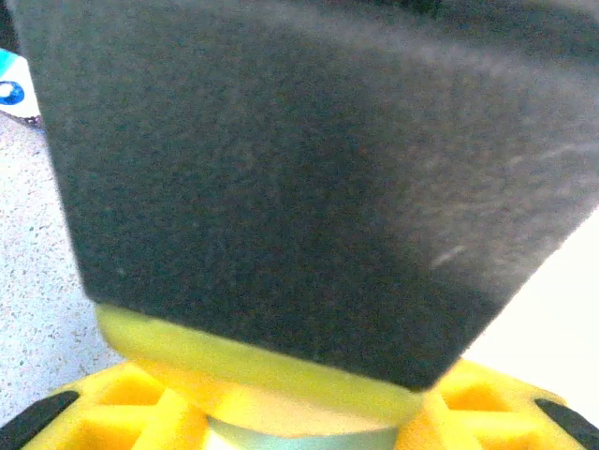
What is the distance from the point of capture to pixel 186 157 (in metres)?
0.031

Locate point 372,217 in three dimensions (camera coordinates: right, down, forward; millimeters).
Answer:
(6, -1, 30)

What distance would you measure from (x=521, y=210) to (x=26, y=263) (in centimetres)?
36.7

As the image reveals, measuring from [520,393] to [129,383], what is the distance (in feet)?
0.238

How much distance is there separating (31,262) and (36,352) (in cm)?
7.5

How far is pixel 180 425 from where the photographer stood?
0.057m

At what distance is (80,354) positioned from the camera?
267 millimetres

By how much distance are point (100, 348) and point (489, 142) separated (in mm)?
303

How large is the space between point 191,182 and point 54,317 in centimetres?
31.6

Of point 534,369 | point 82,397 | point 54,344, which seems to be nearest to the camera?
point 82,397

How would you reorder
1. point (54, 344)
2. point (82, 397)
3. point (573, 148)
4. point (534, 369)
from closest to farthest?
point (573, 148), point (82, 397), point (534, 369), point (54, 344)

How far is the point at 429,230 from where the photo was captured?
3.0 centimetres

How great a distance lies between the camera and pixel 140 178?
32 mm

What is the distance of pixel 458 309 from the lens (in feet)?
0.103

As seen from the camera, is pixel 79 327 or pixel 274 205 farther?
pixel 79 327

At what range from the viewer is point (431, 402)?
0.062 meters

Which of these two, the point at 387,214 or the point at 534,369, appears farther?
the point at 534,369

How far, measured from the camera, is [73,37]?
0.098 ft

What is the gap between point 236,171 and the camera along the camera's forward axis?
0.031m

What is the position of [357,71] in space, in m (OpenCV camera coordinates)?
(0.004, -0.012, 0.028)

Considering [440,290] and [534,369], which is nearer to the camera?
[440,290]

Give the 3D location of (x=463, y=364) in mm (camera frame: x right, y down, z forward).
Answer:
(33, 28, 74)
